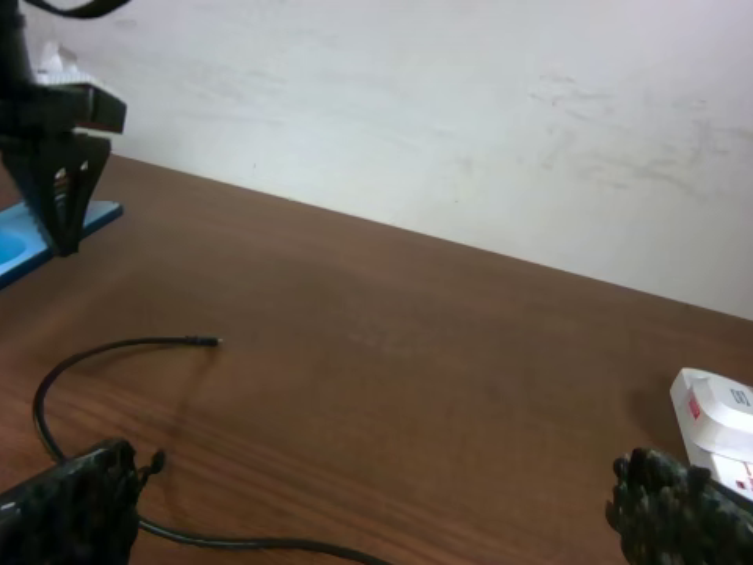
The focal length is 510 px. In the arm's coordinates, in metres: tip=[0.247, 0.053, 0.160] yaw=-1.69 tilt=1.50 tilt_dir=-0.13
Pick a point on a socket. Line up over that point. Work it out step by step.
Socket: at (742, 432)
Spot straight below the gripper: below the picture
Offset right in the picture ≈ 0.248 m
Offset up in the picture ≈ 0.171 m
Picture right, in the arm's axes = (cos(yaw), sin(yaw)) = (cos(-1.69), sin(-1.69)) = (-0.119, -0.993)
Picture up, in the arm's axes = (-sin(yaw), cos(yaw)) = (0.993, -0.119)
Move = offset right × picture right + offset up × picture up = 0.248 × (-0.119, -0.993) + 0.171 × (0.993, -0.119) = (0.140, -0.267) m
Target = tip + move = (0.247, 0.053) + (0.140, -0.267) = (0.387, -0.214) m
Distance to move = √(0.140² + (-0.267)²) = 0.301 m
Lined up to begin with (within 0.02 m)? 0.301 ≥ 0.02, so no
